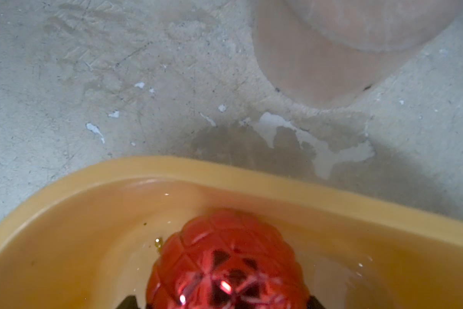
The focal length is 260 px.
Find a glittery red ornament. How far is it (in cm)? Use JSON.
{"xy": [228, 292], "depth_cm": 7.0}
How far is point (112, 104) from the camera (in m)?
0.14
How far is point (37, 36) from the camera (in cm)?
14.4
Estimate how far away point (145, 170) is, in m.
0.07
